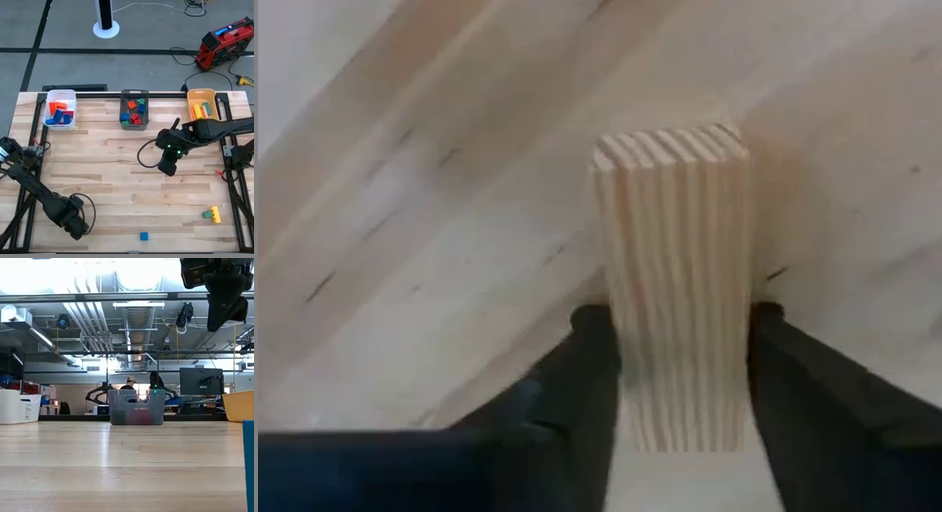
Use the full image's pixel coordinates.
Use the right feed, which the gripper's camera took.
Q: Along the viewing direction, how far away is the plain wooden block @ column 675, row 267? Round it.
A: 0.08 m
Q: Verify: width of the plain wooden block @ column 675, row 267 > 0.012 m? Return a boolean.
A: True
